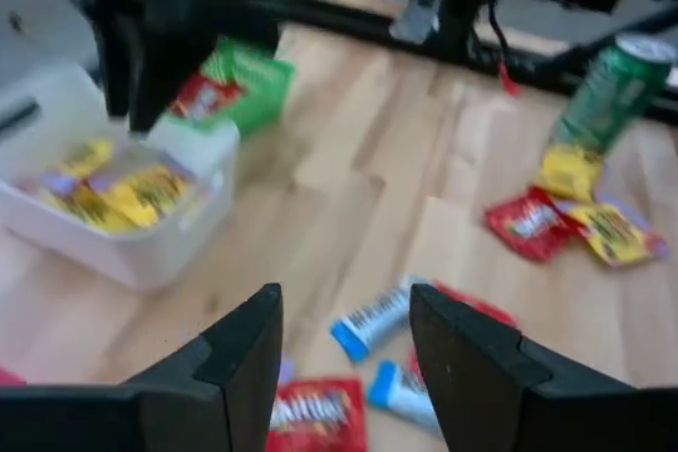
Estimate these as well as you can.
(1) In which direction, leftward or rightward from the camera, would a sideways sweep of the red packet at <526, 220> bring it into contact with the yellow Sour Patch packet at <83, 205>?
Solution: Leftward.
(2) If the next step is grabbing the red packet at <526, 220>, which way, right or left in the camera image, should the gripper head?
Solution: Right.
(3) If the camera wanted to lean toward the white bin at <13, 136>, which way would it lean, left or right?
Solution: Left.
